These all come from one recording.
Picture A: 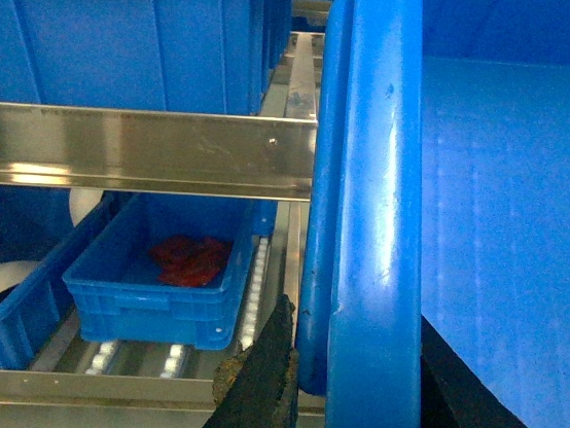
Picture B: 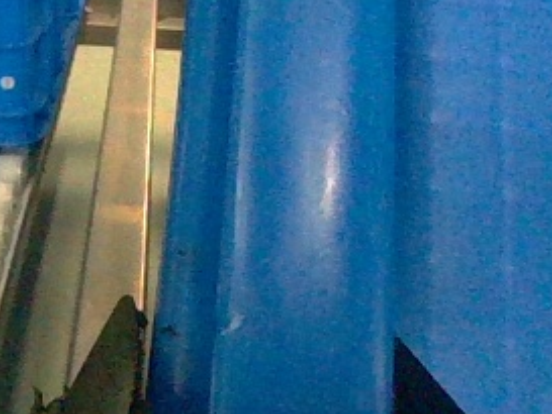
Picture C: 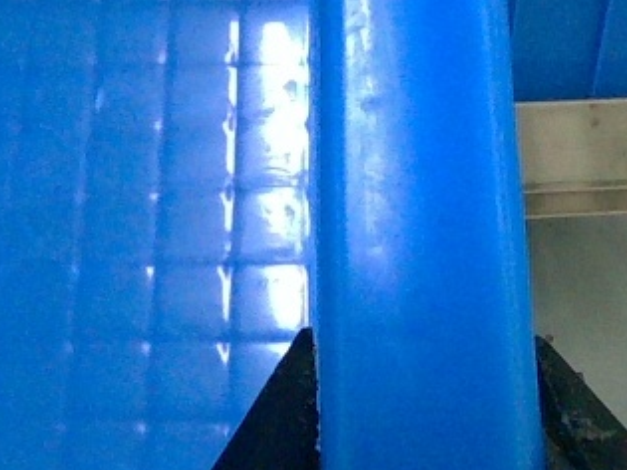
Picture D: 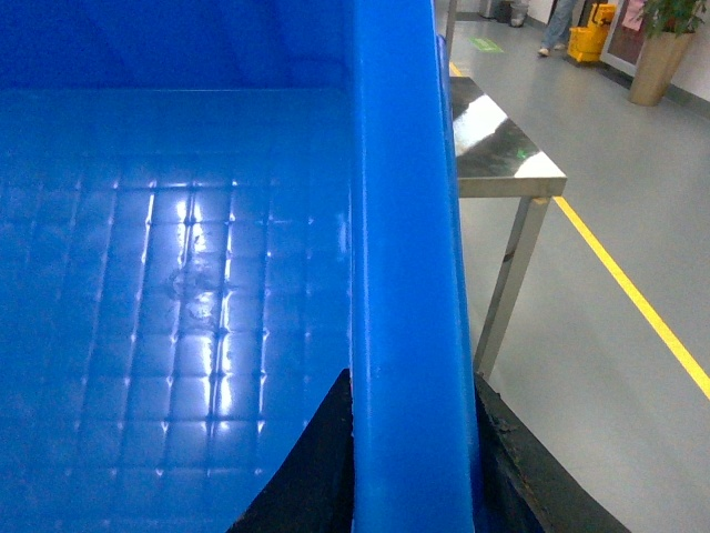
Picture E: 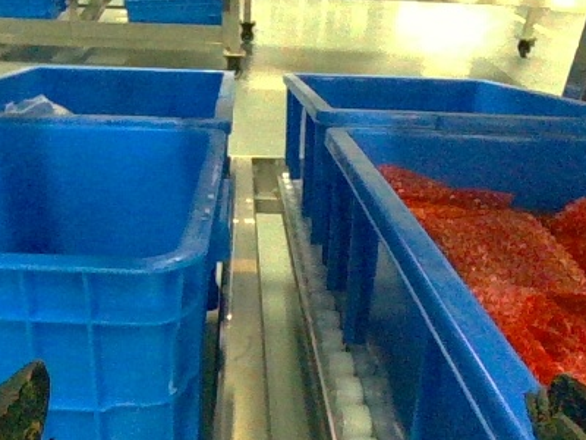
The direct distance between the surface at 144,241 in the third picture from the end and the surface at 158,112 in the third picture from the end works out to 40 mm.
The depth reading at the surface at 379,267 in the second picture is 75 mm.
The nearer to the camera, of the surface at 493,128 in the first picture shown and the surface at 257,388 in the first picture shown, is the surface at 257,388 in the first picture shown.
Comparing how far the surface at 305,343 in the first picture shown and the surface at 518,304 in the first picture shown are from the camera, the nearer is the surface at 305,343 in the first picture shown.
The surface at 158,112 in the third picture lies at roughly 243 mm from the camera.
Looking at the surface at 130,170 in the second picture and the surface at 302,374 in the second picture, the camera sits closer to the surface at 302,374 in the second picture.
